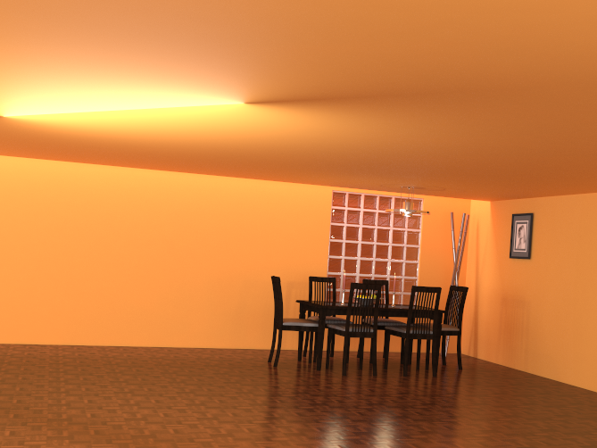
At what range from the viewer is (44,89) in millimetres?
3799

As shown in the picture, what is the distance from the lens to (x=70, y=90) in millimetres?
3776

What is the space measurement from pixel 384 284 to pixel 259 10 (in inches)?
235

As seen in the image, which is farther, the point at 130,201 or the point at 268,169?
the point at 130,201

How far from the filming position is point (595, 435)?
4.82 metres

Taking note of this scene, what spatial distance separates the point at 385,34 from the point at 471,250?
6650 mm

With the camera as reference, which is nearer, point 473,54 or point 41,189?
point 473,54

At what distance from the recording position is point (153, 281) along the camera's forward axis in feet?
25.9

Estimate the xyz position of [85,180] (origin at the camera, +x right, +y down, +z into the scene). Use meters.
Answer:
(-2.05, -0.41, 7.72)

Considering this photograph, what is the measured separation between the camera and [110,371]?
622 centimetres

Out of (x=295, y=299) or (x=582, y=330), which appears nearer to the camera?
(x=582, y=330)

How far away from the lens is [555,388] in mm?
6667

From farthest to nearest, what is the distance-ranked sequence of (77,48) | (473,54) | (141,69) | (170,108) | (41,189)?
(41,189) > (170,108) > (141,69) > (77,48) > (473,54)

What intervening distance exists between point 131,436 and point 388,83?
232 centimetres

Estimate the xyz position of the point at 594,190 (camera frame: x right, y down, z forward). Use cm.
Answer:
(252, -29, 667)

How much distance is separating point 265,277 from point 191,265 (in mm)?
779

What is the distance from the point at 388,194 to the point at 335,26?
20.6ft

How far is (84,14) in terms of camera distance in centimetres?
250

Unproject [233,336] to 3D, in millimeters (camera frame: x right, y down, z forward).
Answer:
(-668, 1151, 8111)

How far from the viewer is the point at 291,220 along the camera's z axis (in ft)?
27.3

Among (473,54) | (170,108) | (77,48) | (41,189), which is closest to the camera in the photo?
(473,54)

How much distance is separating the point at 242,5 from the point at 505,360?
647 centimetres

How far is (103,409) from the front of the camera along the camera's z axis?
482 centimetres
